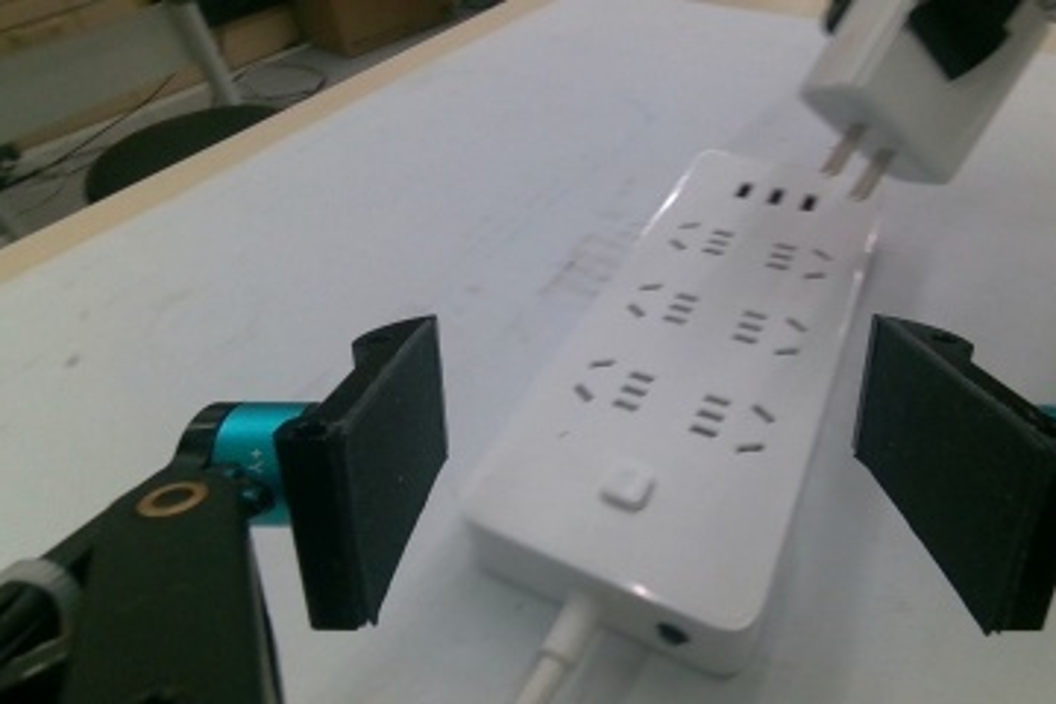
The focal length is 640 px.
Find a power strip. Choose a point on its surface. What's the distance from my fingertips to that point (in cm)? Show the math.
Where the fingertips would meet: at (650, 394), depth ≈ 11.4 cm
Power strip: at (632, 497), depth ≈ 17.3 cm
Ahead = object depth - fingertip depth = 17.3 - 11.4 = 5.9 cm
Right of the fingertips ≈ 0.0 cm
Down from the fingertips ≈ 3.2 cm
Straight-line distance = sqrt(ahead^2 + right^2 + down^2) = sqrt(5.9^2 + 0.0^2 + 3.2^2) = 6.7 cm
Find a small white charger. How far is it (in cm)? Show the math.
Position in the image: (907, 104)
Edges: (805, 99), (1001, 99)
Span in pixels = 1001 - 805 = 196 px
True span ≈ 4.9 cm
Distance = focal length * true span / span in pixels = 640 * 4.9 / 196 = 16.0 cm
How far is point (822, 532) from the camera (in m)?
0.197
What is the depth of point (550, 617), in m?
0.183
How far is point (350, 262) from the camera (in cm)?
31.2
